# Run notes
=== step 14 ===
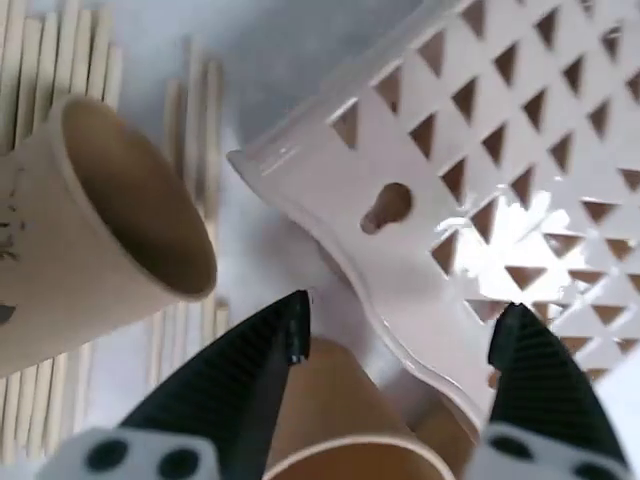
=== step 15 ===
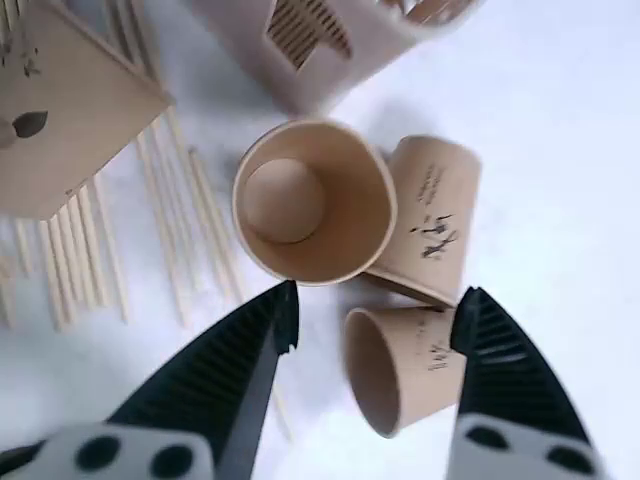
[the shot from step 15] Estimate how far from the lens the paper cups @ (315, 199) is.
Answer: 11.4 in.
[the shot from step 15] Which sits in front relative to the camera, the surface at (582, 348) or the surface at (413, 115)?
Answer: The surface at (413, 115).
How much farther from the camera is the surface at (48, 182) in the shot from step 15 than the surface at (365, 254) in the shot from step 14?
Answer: 3.3 in.
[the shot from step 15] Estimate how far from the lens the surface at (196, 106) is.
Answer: 10.6 in.
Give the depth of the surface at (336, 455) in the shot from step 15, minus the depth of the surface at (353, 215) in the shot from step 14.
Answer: 6.2 in.
